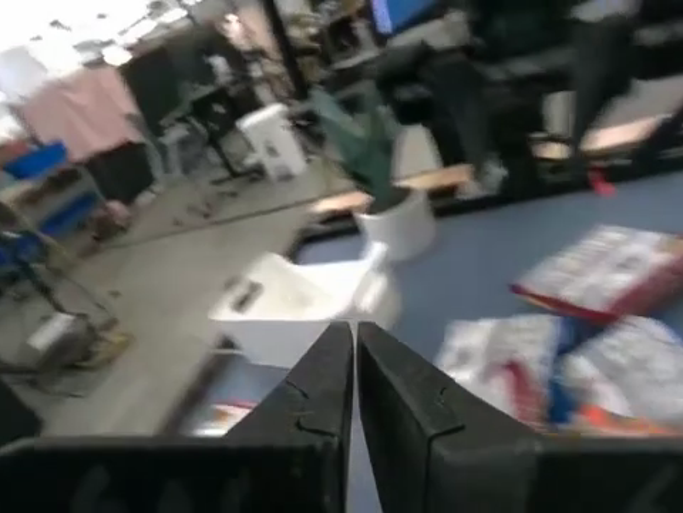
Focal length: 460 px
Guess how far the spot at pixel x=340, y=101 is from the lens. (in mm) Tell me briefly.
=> I'd estimate 1007 millimeters.
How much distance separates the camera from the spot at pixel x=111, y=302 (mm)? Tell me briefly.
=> Approximately 3425 millimeters.
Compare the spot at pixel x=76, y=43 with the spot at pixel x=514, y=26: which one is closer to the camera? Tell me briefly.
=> The closer one is the spot at pixel x=514, y=26.
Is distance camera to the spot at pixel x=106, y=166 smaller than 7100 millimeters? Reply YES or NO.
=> YES.
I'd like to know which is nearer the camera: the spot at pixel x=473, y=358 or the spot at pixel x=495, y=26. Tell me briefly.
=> The spot at pixel x=495, y=26, by the look of it.
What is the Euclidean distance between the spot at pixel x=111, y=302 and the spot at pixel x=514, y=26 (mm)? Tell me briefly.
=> I get 3691 millimeters.
